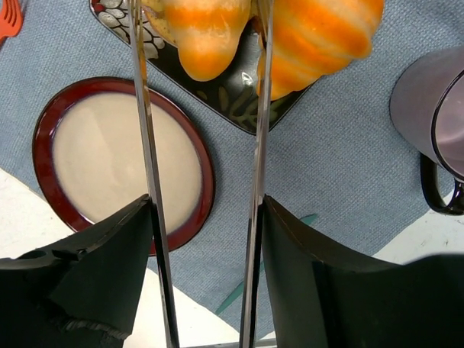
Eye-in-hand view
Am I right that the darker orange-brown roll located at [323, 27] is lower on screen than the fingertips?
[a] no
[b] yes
a
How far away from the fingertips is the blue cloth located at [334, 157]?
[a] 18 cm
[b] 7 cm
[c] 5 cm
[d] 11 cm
a
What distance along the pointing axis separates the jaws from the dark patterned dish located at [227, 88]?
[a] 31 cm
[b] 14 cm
b
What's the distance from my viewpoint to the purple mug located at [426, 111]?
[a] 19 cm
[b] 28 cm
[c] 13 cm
a
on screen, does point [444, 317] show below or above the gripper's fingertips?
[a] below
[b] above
a
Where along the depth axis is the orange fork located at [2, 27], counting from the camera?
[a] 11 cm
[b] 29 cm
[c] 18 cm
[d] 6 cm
b
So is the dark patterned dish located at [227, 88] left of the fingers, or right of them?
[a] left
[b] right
b
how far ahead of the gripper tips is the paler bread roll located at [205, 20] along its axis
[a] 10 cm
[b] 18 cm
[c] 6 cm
a
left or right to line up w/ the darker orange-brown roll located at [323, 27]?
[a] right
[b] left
a
